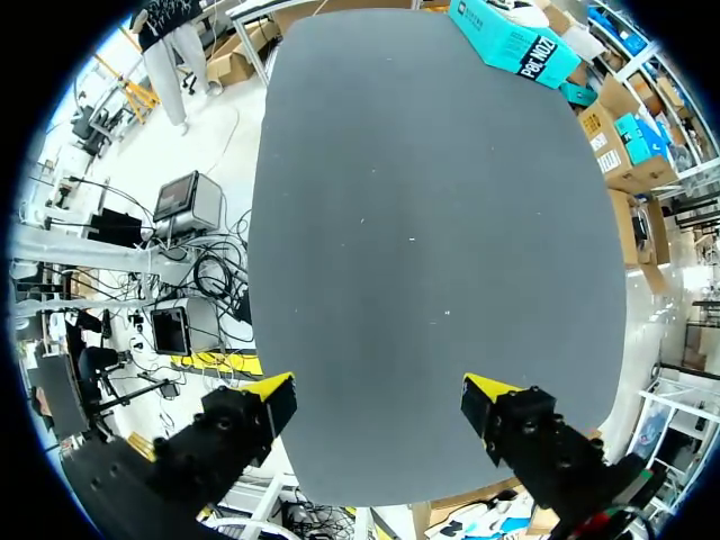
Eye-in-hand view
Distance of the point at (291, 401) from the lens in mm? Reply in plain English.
Around 101 millimeters.

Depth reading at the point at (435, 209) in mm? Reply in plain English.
That's 284 millimeters.

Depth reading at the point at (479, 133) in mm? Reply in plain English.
Roughly 290 millimeters.

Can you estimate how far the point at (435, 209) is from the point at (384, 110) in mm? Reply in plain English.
Just about 184 millimeters.

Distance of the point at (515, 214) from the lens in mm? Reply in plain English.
Roughly 286 millimeters from the viewpoint.

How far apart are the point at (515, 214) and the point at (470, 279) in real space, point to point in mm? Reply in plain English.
It's about 125 millimeters.

